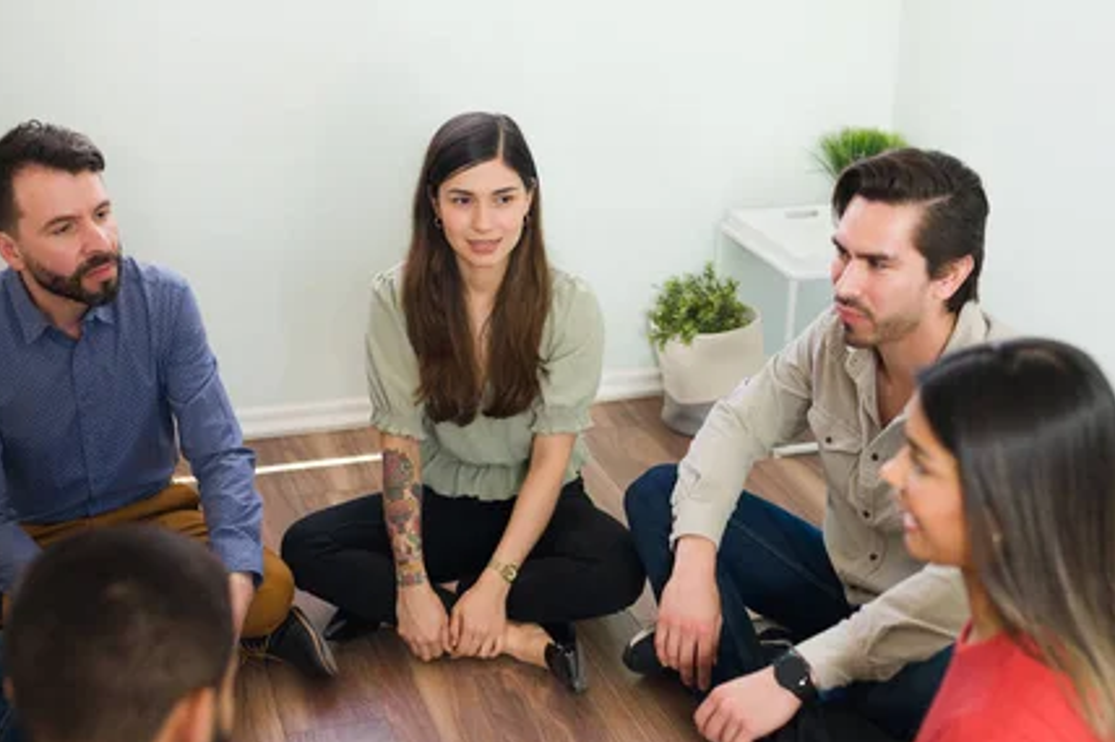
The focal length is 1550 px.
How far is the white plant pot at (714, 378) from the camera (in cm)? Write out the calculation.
Endpoints: (759, 316), (661, 417)
True size ≈ 32.3 cm
Apparent size = √((759 − 661)² + (417 − 316)²) = 141 px
Distance = focal length × true size ÷ apparent size = 1550 × 32.3 ÷ 141 = 355.1 cm
